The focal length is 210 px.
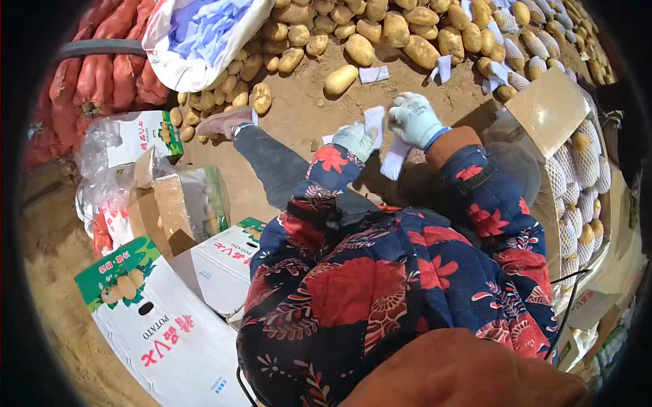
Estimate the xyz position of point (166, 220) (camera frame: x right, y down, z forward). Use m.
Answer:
(-0.626, 0.050, 0.582)

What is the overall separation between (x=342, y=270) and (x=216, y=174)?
90.3 cm

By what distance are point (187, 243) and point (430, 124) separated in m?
0.822

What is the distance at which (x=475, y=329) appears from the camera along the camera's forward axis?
13.3 cm

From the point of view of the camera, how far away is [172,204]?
0.572m

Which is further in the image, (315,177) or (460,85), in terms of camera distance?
(460,85)

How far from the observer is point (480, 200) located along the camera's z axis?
0.896 ft

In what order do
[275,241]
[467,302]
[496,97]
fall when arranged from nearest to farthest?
[467,302], [275,241], [496,97]

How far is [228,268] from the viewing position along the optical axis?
0.516m

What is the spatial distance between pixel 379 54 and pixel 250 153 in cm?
56.2

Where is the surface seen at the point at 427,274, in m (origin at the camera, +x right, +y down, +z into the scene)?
(0.097, 0.072, 0.198)

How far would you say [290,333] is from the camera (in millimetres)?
163

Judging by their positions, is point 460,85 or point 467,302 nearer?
point 467,302

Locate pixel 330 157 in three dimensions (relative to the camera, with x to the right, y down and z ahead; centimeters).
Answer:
(-1.1, -8.9, 37.1)

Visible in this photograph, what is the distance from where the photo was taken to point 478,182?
0.901 feet

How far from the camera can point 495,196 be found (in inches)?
9.84

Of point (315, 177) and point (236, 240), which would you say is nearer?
point (315, 177)

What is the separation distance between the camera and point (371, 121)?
0.362m

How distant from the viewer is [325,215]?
0.410 metres

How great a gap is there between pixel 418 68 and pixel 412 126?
433 millimetres

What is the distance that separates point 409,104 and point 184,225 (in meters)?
0.773

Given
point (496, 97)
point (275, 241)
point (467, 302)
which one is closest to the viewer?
point (467, 302)

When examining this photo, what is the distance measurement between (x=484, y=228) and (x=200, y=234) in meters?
0.994
